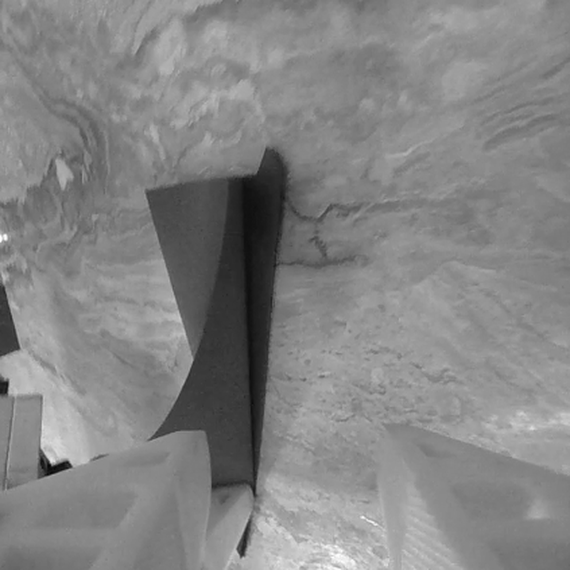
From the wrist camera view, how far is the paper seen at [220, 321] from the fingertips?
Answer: around 12 centimetres
